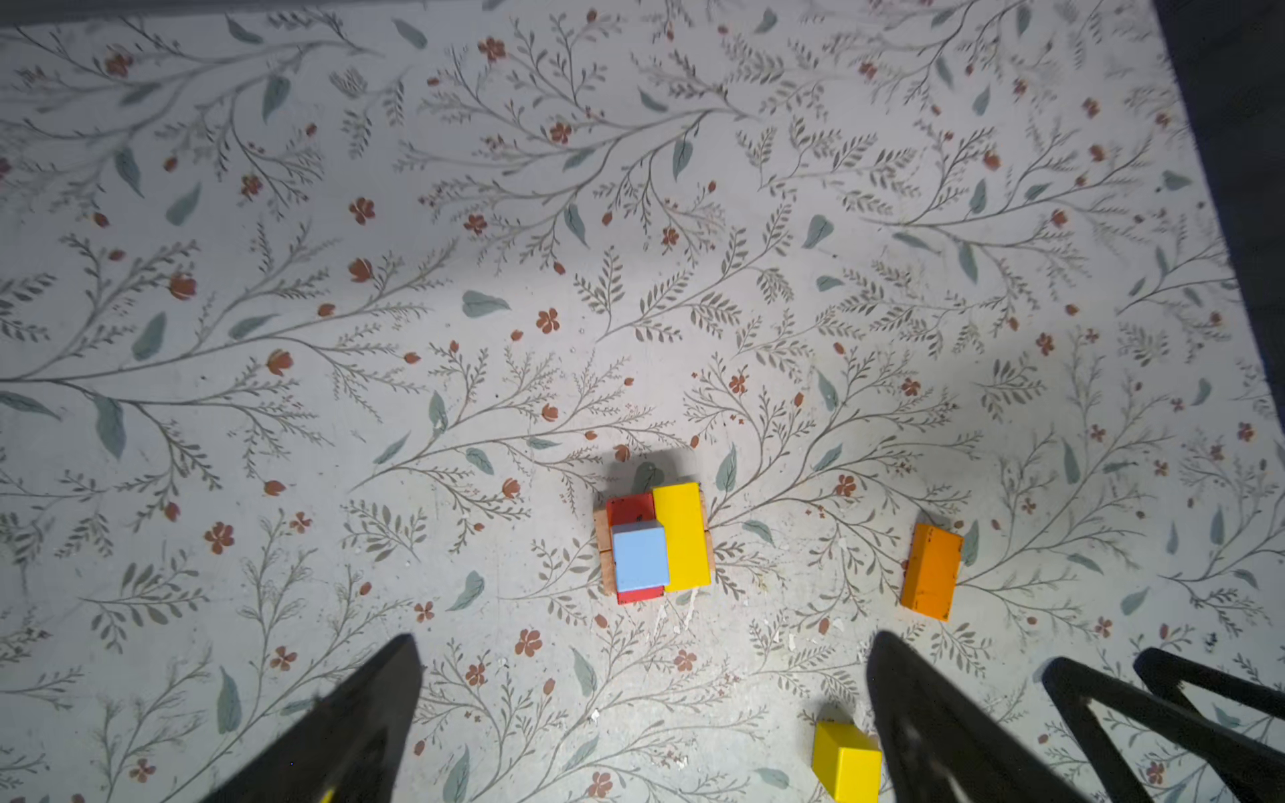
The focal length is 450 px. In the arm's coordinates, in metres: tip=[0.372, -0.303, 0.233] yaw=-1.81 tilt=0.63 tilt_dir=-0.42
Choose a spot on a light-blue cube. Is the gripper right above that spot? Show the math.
Light-blue cube: at (640, 553)
Where the gripper would land: (598, 537)
Error right in the image ~ 0.021 m
Error up in the image ~ -0.003 m
Image right, in the arm's axes = (cos(yaw), sin(yaw)) = (cos(-1.81), sin(-1.81)) = (-0.237, -0.972)
Image up, in the arm's axes = (-sin(yaw), cos(yaw)) = (0.972, -0.237)
Move = error right * image right + error up * image up = 0.021 * (-0.237, -0.972) + (-0.003) * (0.972, -0.237) = (-0.008, -0.020) m
Target = tip + move = (0.372, -0.303) + (-0.008, -0.020) = (0.364, -0.323) m
Distance to move = sqrt((-0.008)**2 + (-0.020)**2) = 0.022 m
Lined up (within 0.02 m)? 0.022 >= 0.02, so no
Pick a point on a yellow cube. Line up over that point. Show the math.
Yellow cube: at (845, 751)
Where the gripper would land: (598, 537)
Error right in the image ~ 0.155 m
Error up in the image ~ -0.125 m
Image right, in the arm's axes = (cos(yaw), sin(yaw)) = (cos(-1.81), sin(-1.81)) = (-0.237, -0.972)
Image up, in the arm's axes = (-sin(yaw), cos(yaw)) = (0.972, -0.237)
Move = error right * image right + error up * image up = 0.155 * (-0.237, -0.972) + (-0.125) * (0.972, -0.237) = (-0.158, -0.121) m
Target = tip + move = (0.372, -0.303) + (-0.158, -0.121) = (0.214, -0.424) m
Distance to move = sqrt((-0.158)**2 + (-0.121)**2) = 0.199 m
Lined up already (within 0.02 m)? 0.199 >= 0.02, so no
